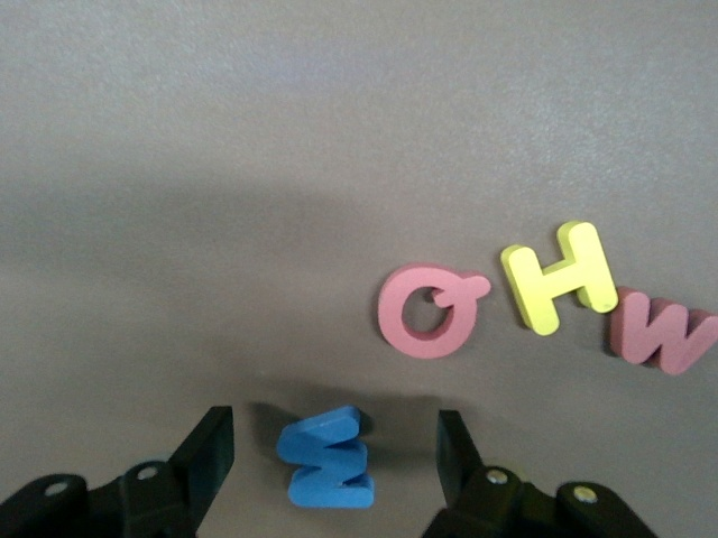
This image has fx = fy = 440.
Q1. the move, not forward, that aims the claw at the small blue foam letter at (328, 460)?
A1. About 0.2 centimetres to the left and 0.4 centimetres down.

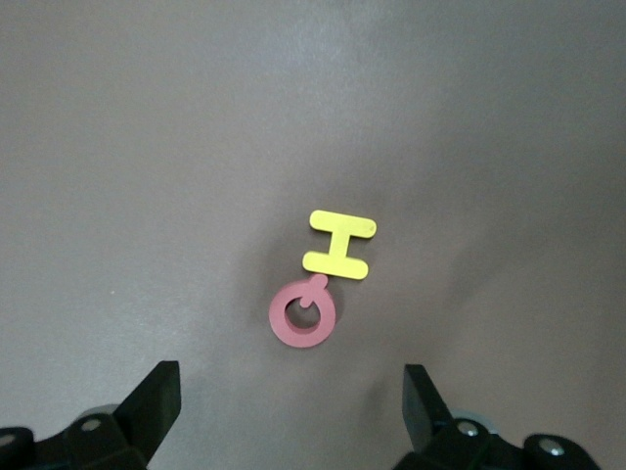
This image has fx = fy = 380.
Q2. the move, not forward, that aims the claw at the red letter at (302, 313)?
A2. About 0.4 centimetres to the right and 2.2 centimetres up.

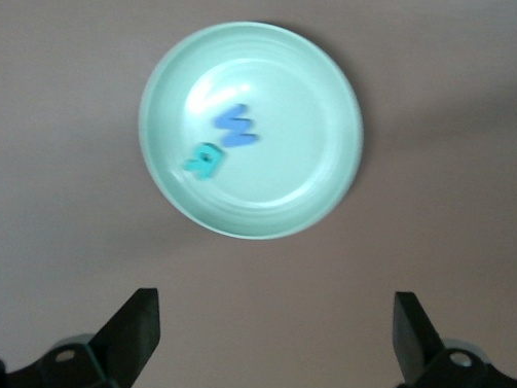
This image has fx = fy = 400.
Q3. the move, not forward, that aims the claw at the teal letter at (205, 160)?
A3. About 8.4 centimetres to the left and 4.3 centimetres up.

